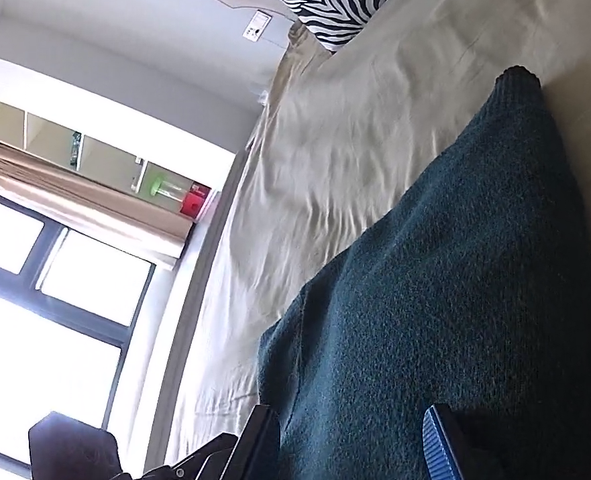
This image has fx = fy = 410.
In this picture, how far from the camera is the point at <207, 154>, in metres? A rough figure will do.
2.3m
Give me the range from the camera to the point at <166, 413>. [metres] A rough figure will do.
1.3m
Say how far the point at <456, 465> is from the point at <19, 154>. [metres] A rough figure will do.
3.2m
please estimate depth for the point at <19, 154>
[metres] A rough figure will do.
2.4m
dist the point at <122, 253> to the point at <117, 428>, in metres? A rough figure will do.
1.2m
